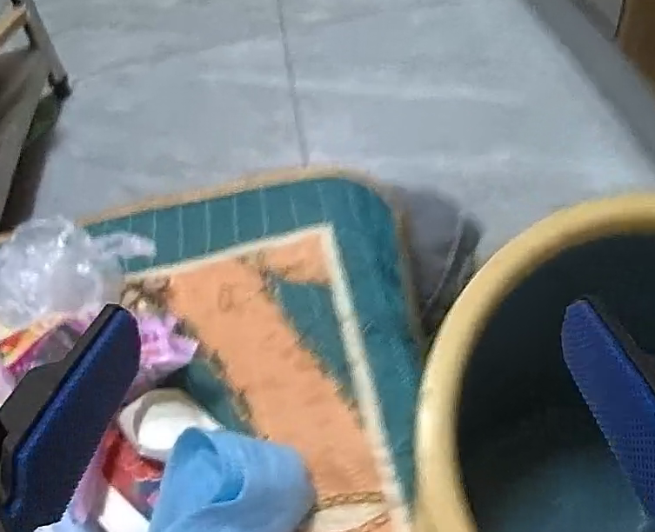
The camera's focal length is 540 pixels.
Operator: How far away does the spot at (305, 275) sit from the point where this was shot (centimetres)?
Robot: 30.5cm or so.
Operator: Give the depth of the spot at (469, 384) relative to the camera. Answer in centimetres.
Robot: It's roughly 26.0cm from the lens.
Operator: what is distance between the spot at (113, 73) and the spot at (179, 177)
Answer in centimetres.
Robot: They're about 33.9cm apart.
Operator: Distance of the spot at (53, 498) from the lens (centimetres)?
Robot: Its depth is about 7.5cm.
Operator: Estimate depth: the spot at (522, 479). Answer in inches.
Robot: It's about 15.4in away.
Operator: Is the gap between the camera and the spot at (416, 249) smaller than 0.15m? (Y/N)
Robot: N
